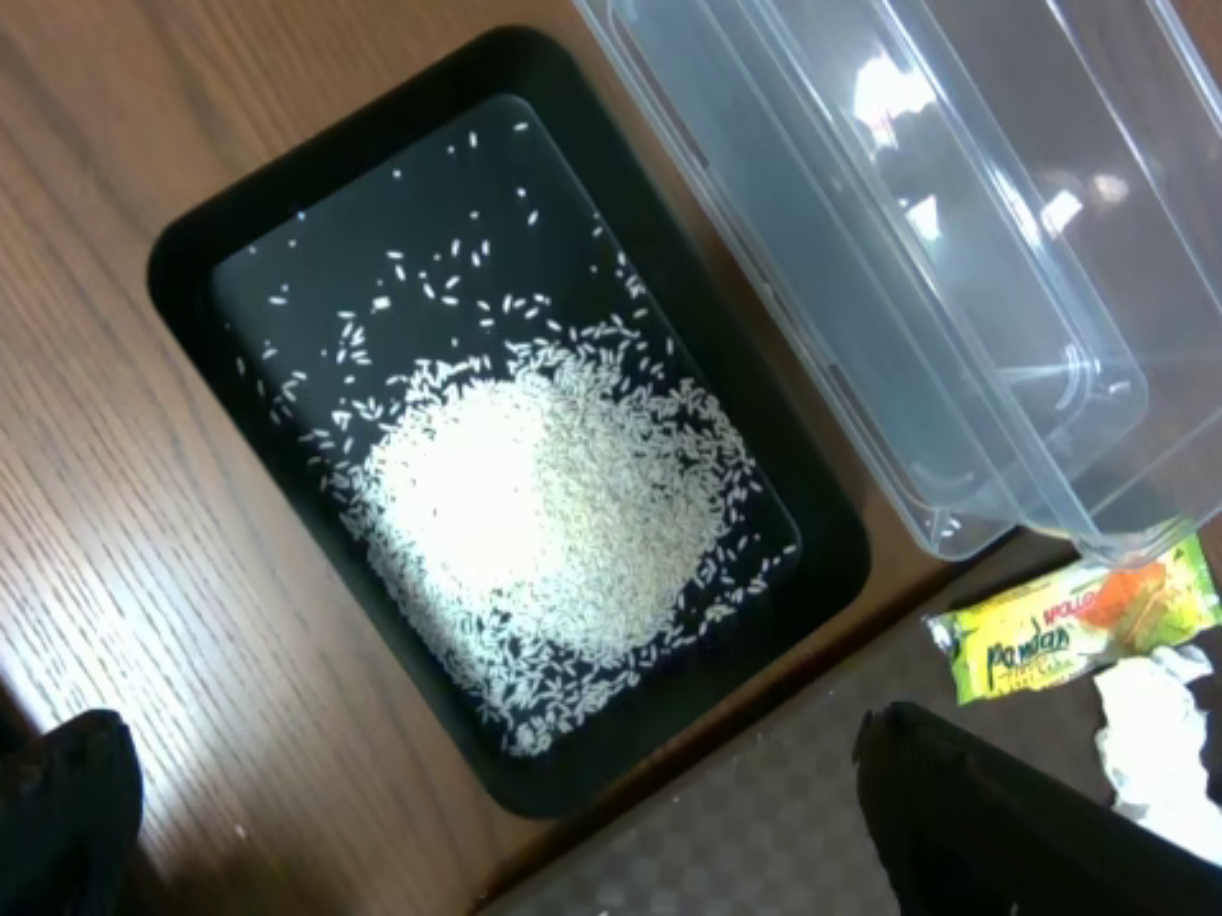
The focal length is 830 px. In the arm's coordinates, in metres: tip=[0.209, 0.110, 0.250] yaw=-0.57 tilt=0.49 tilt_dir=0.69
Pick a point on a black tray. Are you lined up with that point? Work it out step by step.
Black tray: at (506, 82)
Where the gripper would land: (391, 544)
Error right in the image ≈ 0.044 m
Error up in the image ≈ 0.196 m
Image right, in the arm's axes = (cos(yaw), sin(yaw)) = (cos(-0.57), sin(-0.57)) = (0.842, -0.540)
Image up, in the arm's axes = (-sin(yaw), cos(yaw)) = (0.540, 0.842)
Move = error right × image right + error up × image up = 0.044 × (0.842, -0.540) + 0.196 × (0.540, 0.842) = (0.143, 0.141) m
Target = tip + move = (0.209, 0.110) + (0.143, 0.141) = (0.352, 0.251) m
Distance to move = √(0.143² + 0.141²) = 0.201 m
Lined up (within 0.02 m)? 0.201 ≥ 0.02, so no
